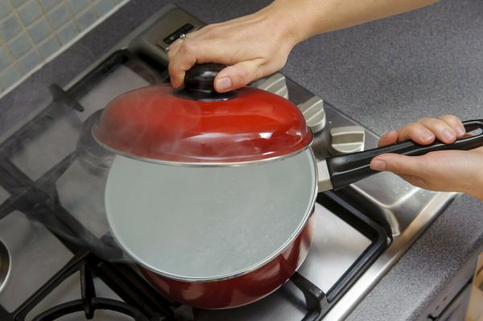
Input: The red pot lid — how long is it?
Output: 16.5 cm
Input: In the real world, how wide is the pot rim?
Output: 15.3 cm
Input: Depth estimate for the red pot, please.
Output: 76.8 cm
